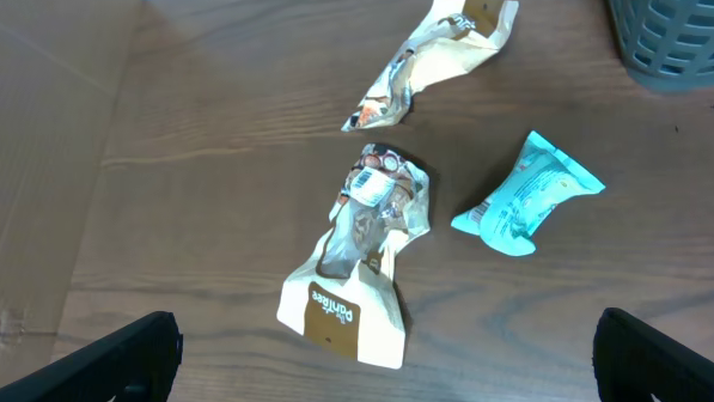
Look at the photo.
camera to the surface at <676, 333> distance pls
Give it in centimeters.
It's 31.7 cm away.
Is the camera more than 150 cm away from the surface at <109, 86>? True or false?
false
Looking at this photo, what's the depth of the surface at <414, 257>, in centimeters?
The surface at <414, 257> sits about 40.9 cm away.
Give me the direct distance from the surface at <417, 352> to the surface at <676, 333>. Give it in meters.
Best guess: 0.219 m.
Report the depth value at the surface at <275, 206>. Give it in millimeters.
Its depth is about 487 mm.
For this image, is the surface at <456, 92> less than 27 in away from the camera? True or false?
true
